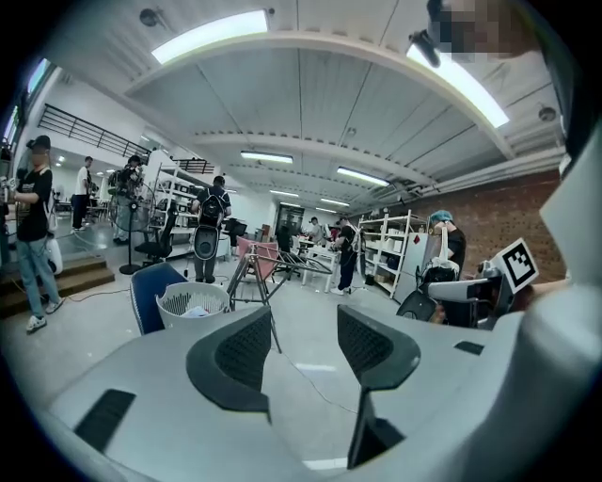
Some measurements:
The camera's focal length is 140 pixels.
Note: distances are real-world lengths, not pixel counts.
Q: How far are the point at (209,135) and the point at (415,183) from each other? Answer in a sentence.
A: The segment joining the point at (209,135) and the point at (415,183) has a length of 4.92 m.
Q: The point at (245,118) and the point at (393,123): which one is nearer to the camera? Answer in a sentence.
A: In the comparison between the point at (245,118) and the point at (393,123), the closer to the camera is the point at (393,123).
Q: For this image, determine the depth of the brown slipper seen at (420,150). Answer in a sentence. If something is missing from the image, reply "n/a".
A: n/a
